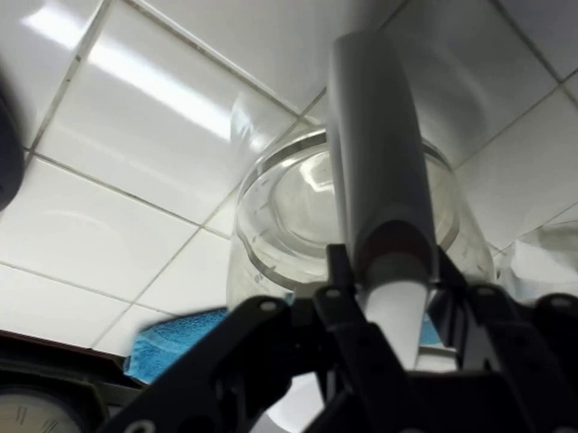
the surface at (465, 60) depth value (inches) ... 9.4
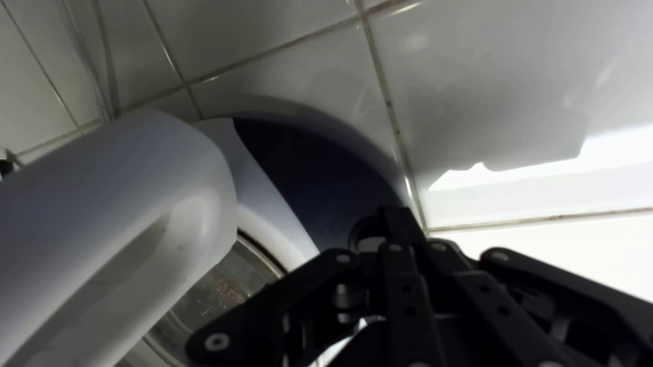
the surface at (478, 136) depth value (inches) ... 6.6
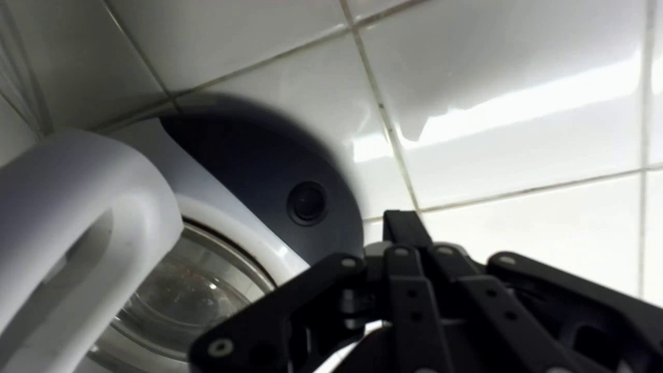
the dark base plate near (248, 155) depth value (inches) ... 7.9
